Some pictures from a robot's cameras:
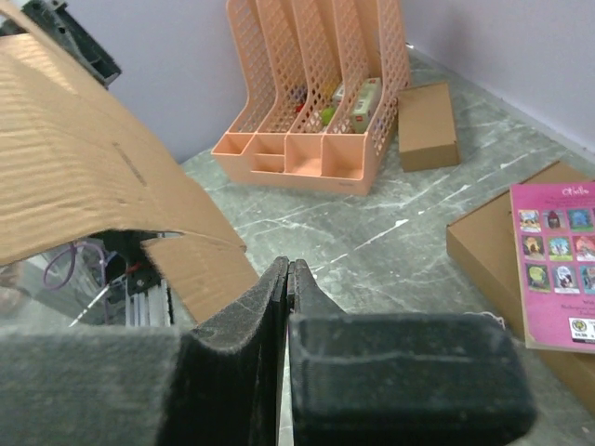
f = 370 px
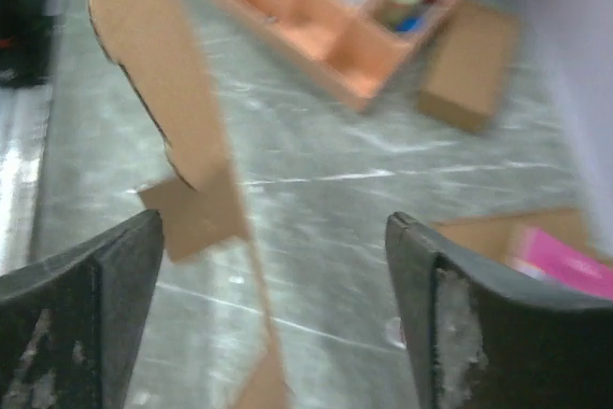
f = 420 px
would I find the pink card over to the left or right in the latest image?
Right
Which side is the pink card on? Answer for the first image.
Right
